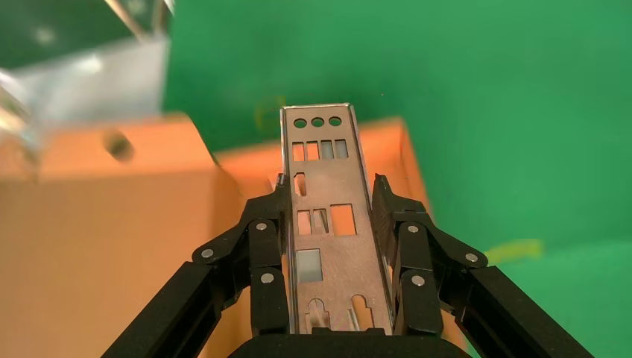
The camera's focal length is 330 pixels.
> Compare the depth of the spot at pixel (394, 24) and the spot at pixel (464, 130); which is closer to the camera?
A) the spot at pixel (464, 130)
B) the spot at pixel (394, 24)
A
> Tell me the distance from the viewpoint to the spot at pixel (128, 245).
A) 13.9 cm
B) 26.5 cm
B
> I'd like the distance from the camera to the spot at pixel (121, 284).
A) 104.0 cm
B) 25.4 cm
C) 40.7 cm
D) 65.1 cm
B
> Length of the straight line joining the spot at pixel (339, 101) and the spot at pixel (580, 220)?
A) 23.4 cm
B) 14.3 cm
A
> Estimate how far from the lens the spot at pixel (580, 220) is.
A) 25.6 cm
B) 39.7 cm
A
